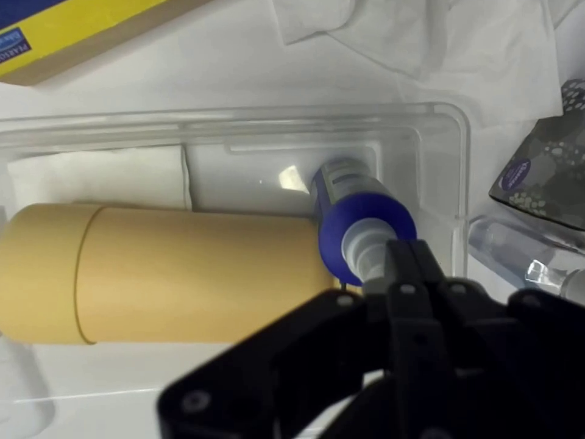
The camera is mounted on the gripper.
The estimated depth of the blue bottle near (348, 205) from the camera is 223 millimeters.
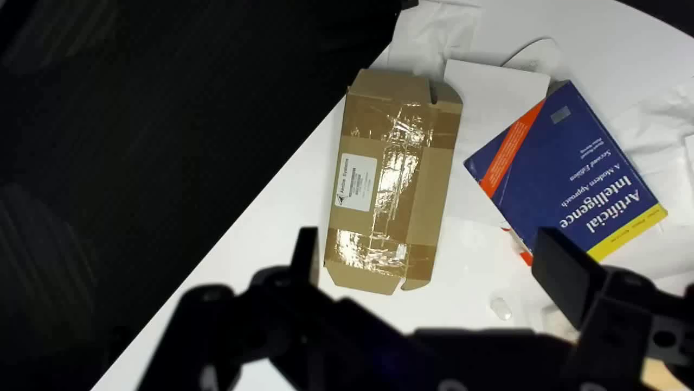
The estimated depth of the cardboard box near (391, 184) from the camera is 526 millimeters.
